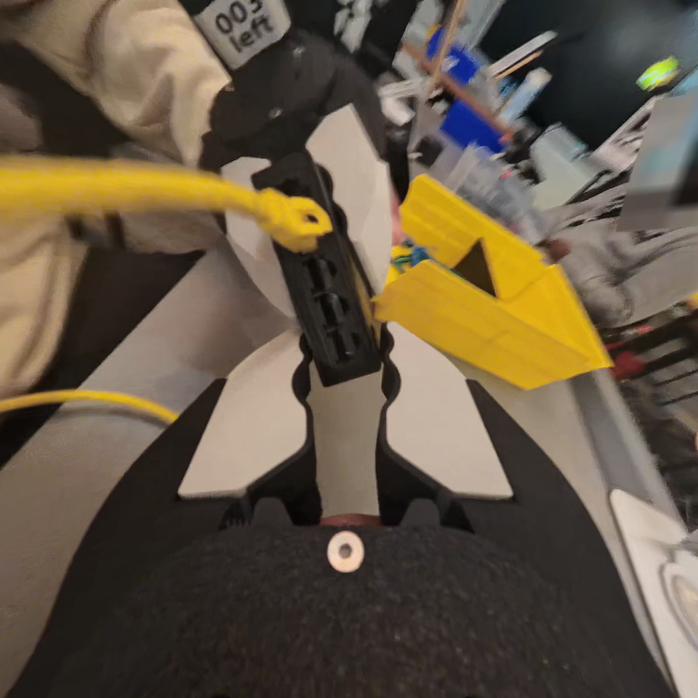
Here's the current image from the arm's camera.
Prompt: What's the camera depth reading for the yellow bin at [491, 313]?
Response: The distance from the camera to the yellow bin at [491, 313] is 31.6 centimetres.

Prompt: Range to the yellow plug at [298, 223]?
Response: In this image, the depth of the yellow plug at [298, 223] is roughly 9.4 centimetres.

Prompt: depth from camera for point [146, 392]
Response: From the viewpoint of this photo, point [146, 392] is 20.2 centimetres away.

